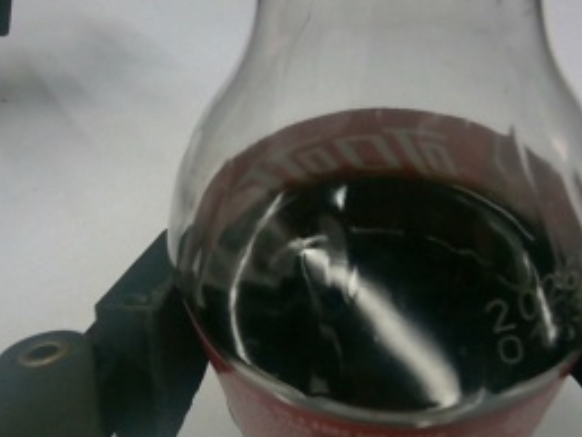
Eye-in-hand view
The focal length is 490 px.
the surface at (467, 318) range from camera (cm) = 6
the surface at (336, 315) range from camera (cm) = 6
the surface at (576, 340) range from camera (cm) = 6
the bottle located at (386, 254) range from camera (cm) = 6
